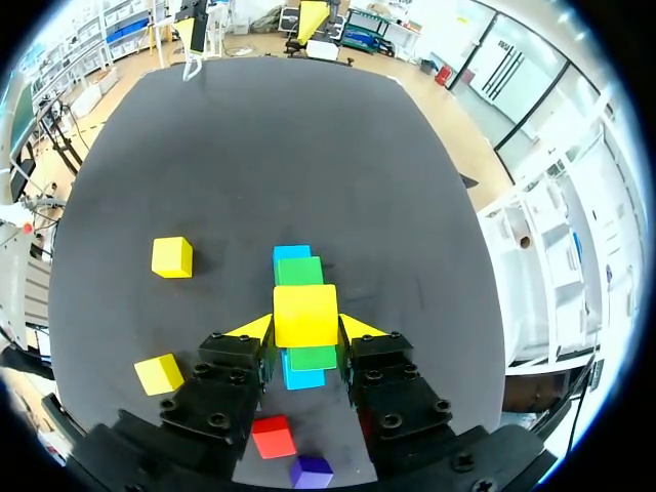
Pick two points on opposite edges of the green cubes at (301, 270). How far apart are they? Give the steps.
Physical size: about 3.0 cm
Opposite edges: (275, 272), (320, 270)
Size in pixels = sqrt((320 - 275)^2 + (272 - 270)^2) = 45 px
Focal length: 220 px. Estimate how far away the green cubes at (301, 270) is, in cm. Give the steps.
Distance from the camera = focal length * physical size / size in pixels = 220 * 3.0 / 45 = 14.7 cm
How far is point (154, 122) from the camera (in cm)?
23.9
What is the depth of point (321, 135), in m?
0.283
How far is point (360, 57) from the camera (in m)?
2.354
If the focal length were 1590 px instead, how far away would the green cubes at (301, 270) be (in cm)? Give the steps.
Distance from the camera = focal length * physical size / size in pixels = 1590 * 3.0 / 45 = 106.0 cm
